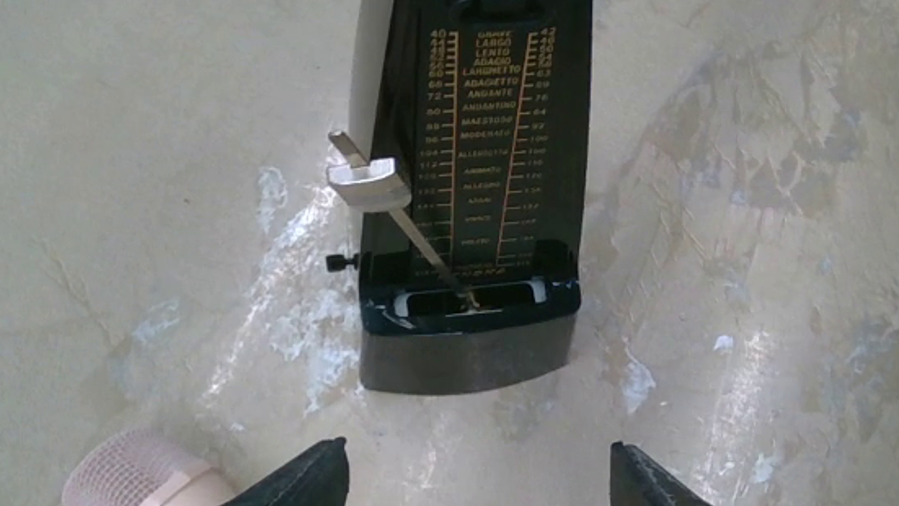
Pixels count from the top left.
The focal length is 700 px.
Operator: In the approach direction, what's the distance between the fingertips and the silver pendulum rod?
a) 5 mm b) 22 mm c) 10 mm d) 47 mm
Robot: d) 47 mm
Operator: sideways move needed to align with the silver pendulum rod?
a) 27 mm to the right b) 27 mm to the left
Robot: b) 27 mm to the left
